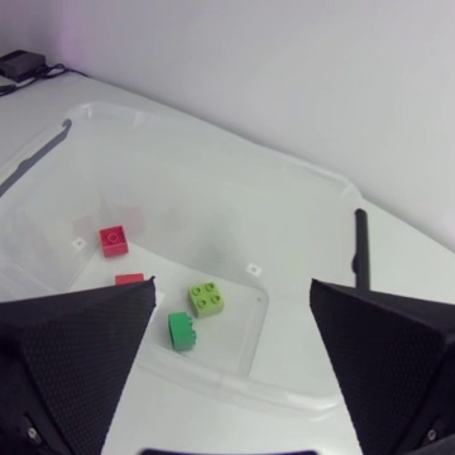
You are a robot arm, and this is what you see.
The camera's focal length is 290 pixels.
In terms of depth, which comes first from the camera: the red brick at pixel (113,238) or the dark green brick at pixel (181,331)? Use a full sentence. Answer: Checking the red brick at pixel (113,238) against the dark green brick at pixel (181,331), the one with less depth is the dark green brick.
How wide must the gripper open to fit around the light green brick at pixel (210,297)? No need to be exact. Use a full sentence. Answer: Measured across, the light green brick at pixel (210,297) comes to 3 centimeters.
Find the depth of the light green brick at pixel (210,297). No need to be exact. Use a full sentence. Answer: The camera is separated from the light green brick at pixel (210,297) by 31 centimeters.
